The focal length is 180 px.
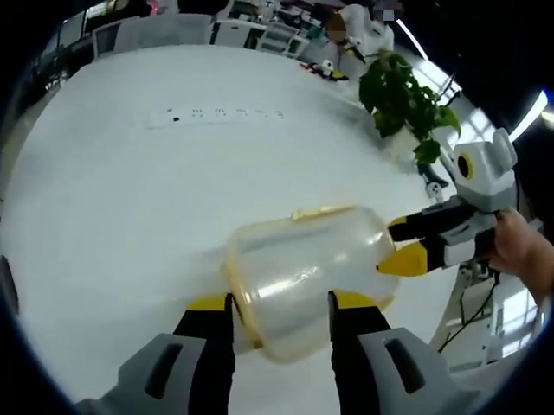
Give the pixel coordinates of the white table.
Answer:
(130, 190)

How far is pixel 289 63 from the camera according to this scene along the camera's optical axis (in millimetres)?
629

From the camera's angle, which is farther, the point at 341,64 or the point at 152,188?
the point at 341,64

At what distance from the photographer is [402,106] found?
0.352 metres

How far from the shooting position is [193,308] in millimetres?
87

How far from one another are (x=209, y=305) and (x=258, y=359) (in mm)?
106

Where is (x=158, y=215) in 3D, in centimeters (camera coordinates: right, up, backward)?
(-13.4, -0.8, -16.9)

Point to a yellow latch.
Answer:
(322, 209)

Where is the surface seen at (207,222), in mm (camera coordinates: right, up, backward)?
(-81, -16, -189)

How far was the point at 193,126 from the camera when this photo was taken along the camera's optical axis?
24.5cm

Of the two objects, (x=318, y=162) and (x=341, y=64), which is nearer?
(x=318, y=162)

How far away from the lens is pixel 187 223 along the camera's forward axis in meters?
0.180

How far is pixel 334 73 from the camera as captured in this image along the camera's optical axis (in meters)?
0.647

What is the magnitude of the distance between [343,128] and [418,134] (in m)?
0.245

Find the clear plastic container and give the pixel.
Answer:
(303, 268)

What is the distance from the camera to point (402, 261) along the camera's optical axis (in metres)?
0.129

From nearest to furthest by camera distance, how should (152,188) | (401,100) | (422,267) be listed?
(422,267) < (152,188) < (401,100)

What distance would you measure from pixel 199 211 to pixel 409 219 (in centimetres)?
25.4

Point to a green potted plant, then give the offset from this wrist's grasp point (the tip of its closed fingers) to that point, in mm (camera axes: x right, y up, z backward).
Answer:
[402, 100], offset (318, 329, -213)

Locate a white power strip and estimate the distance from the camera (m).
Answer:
[216,115], 0.278 m

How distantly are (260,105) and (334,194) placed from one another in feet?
0.792

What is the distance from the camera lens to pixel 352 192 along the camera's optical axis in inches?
12.43
